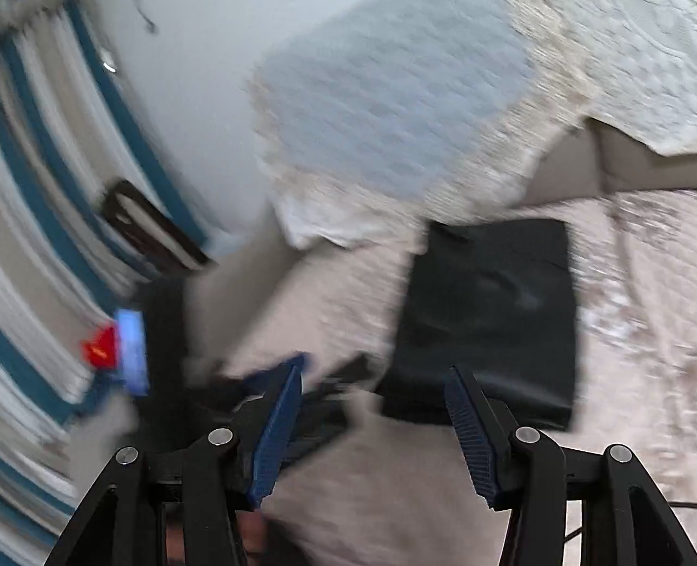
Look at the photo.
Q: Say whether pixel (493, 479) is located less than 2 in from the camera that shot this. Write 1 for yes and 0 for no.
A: 0
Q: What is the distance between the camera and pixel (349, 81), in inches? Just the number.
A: 22.6
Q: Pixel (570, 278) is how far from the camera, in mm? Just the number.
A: 309
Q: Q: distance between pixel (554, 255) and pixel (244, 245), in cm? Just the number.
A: 64.0
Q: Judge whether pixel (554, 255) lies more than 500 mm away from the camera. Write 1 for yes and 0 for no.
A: 0
